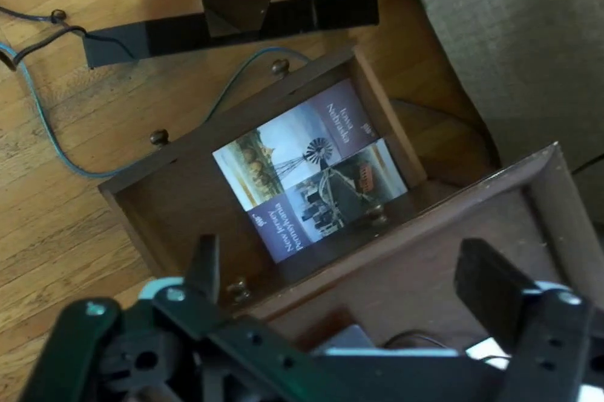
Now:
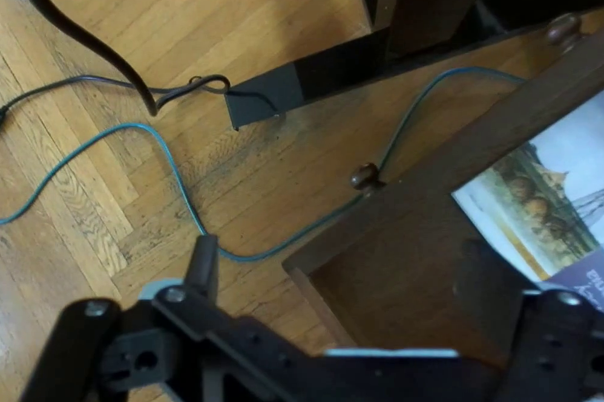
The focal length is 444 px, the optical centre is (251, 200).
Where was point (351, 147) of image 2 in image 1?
[189, 95]
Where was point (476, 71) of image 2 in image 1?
[287, 51]
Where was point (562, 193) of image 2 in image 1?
[270, 160]
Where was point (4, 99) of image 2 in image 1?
out of view
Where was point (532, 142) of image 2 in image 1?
[258, 128]
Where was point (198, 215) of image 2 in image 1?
[54, 134]
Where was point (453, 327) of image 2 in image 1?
[204, 231]
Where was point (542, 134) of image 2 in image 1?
[264, 124]
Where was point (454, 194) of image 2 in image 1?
[213, 153]
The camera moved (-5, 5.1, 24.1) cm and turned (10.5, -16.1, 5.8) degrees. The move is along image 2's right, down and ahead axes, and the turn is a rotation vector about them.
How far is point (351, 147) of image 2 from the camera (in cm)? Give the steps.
Same point in image 1: (189, 95)
Lens distortion: small
With the camera's turn undone = (189, 95) rotated by (-10.5, 16.1, -5.8) degrees = (309, 179)
Disparity in x = 309 − 351 = -42 px
Pixels from centre = 309 − 251 = 58 px
Depth = (focal length × move right − pixels from centre × move ahead) ÷ disparity = (444 × (-5) − 58 × 24.1) ÷ (-42) = (-2220 − 1397.8) ÷ (-42) = -3617.8 ÷ (-42) = 86.1 cm
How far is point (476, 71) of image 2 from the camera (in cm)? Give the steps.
Same point in image 1: (287, 51)
Lens distortion: small
With the camera's turn undone = (287, 51) rotated by (-10.5, 16.1, -5.8) degrees = (403, 122)
Disparity in x = 403 − 476 = -73 px
Pixels from centre = 403 − 251 = 152 px
Depth = (focal length × move right − pixels from centre × move ahead) ÷ disparity = (444 × (-5) − 152 × 24.1) ÷ (-73) = (-2220 − 3663.2) ÷ (-73) = -5883.2 ÷ (-73) = 80.6 cm
